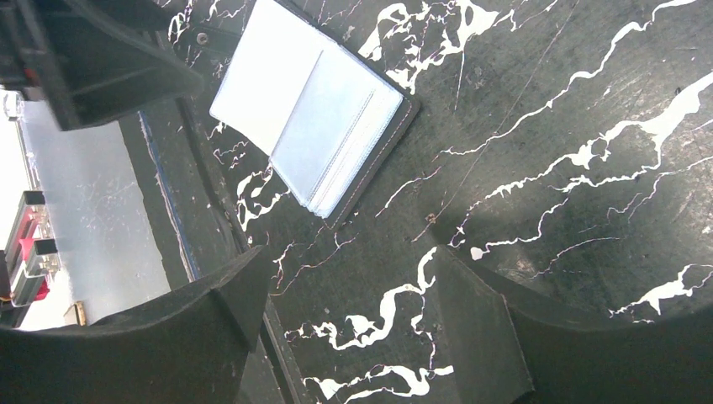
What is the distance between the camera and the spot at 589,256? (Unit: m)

The depth is 0.164 meters.

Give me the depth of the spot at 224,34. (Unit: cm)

Roughly 32.4 centimeters from the viewpoint.

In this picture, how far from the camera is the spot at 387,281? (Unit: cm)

Around 23.2 centimeters.

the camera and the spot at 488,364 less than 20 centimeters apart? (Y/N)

Y

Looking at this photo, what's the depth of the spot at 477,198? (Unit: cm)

Close to 19.4 centimeters.

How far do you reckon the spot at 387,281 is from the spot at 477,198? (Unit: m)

My estimate is 0.079 meters.

